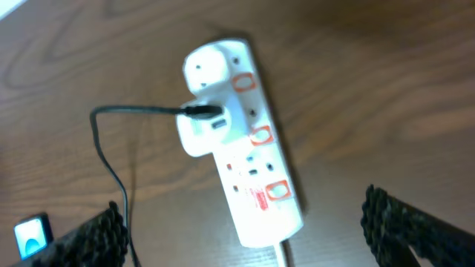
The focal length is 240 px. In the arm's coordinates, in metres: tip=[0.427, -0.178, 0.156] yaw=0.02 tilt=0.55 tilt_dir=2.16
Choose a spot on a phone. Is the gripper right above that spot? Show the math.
Phone: pixel (33, 233)
Going straight down, the gripper lands at: (281, 173)
Error right in the picture ≈ -0.386 m
Error up in the picture ≈ -0.120 m
Picture right, in the arm's axes = (cos(yaw), sin(yaw)) = (cos(0.02), sin(0.02)) = (1.000, 0.020)
Picture up, in the arm's axes = (-sin(yaw), cos(yaw)) = (-0.020, 1.000)
Move = error right × picture right + error up × picture up = -0.386 × (1.000, 0.020) + (-0.120) × (-0.020, 1.000) = (-0.384, -0.128) m
Goal = tip + move = (0.427, -0.178) + (-0.384, -0.128) = (0.043, -0.306) m
Length of the move = √((-0.384)² + (-0.128)²) = 0.405 m
Lined up (within 0.02 m)? 0.405 ≥ 0.02, so no
